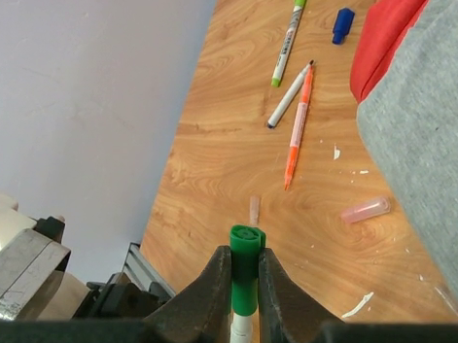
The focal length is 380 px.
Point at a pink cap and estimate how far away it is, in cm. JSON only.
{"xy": [375, 207], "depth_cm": 28.0}
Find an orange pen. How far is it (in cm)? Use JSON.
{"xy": [302, 108], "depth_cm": 39.2}
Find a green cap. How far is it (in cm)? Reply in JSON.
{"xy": [246, 239], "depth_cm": 13.6}
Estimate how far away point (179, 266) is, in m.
0.571
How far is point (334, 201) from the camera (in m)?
0.328
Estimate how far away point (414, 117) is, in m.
0.236
